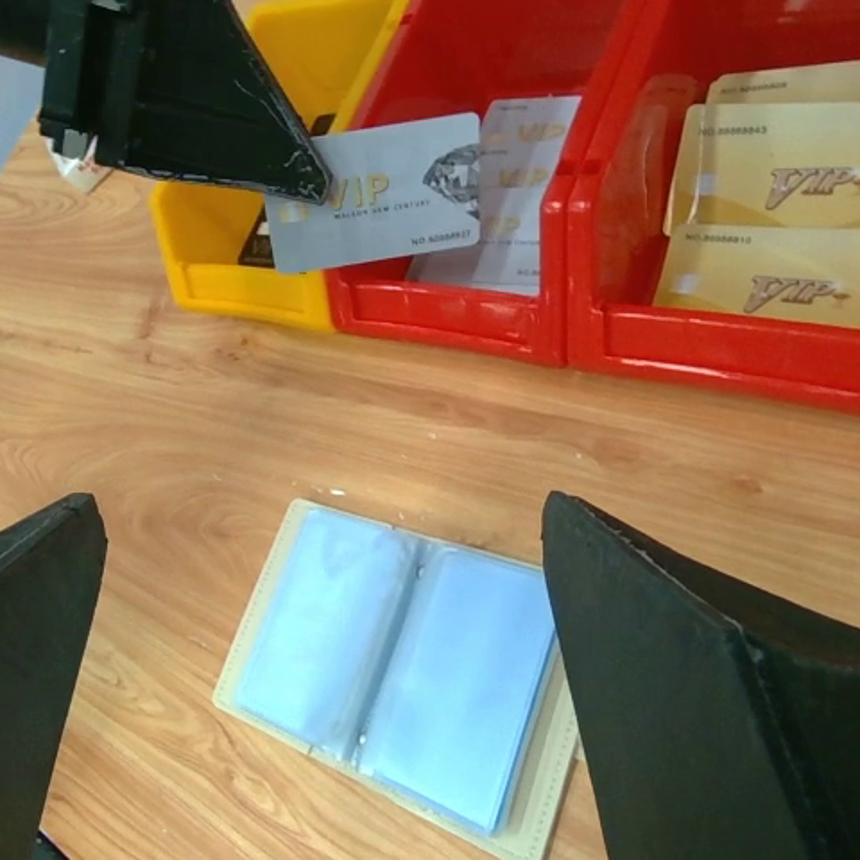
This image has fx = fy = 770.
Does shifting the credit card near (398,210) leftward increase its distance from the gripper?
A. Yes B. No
B
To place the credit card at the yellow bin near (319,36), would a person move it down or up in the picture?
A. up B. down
A
